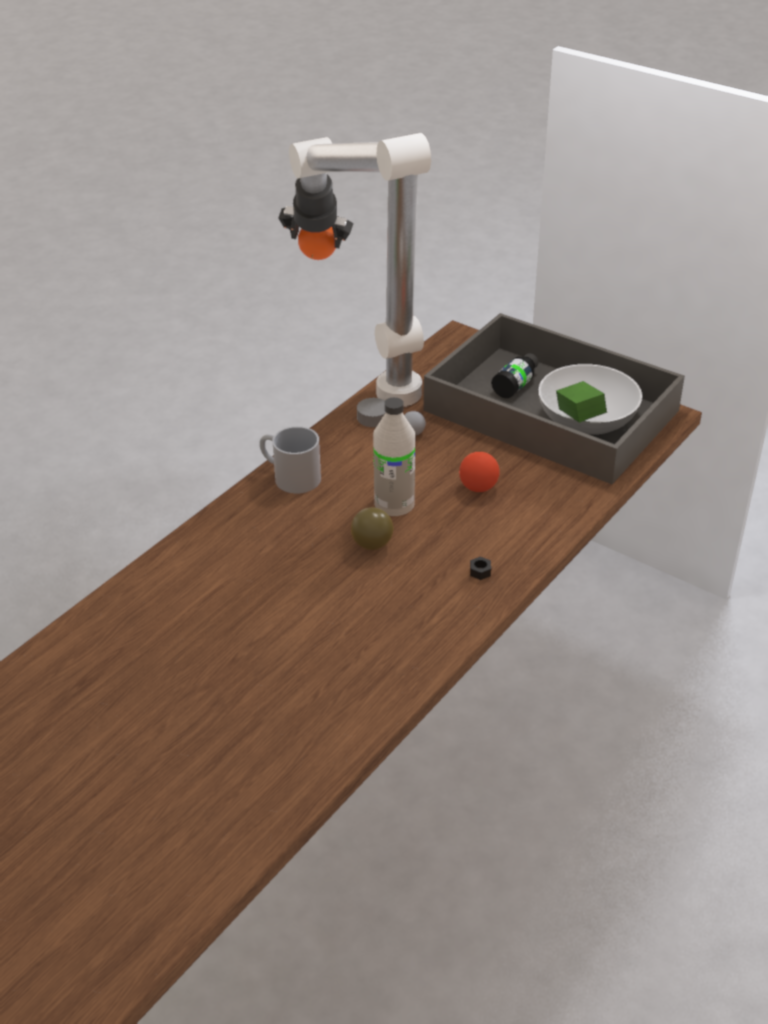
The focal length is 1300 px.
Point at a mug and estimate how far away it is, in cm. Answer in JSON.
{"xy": [294, 458], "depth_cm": 211.4}
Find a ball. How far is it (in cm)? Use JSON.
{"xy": [416, 421], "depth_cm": 225.3}
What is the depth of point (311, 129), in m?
5.065
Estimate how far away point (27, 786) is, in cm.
169.5
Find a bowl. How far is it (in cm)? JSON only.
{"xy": [603, 379], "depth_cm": 234.3}
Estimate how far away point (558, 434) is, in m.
2.181
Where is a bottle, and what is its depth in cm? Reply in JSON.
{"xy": [394, 461], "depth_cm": 204.2}
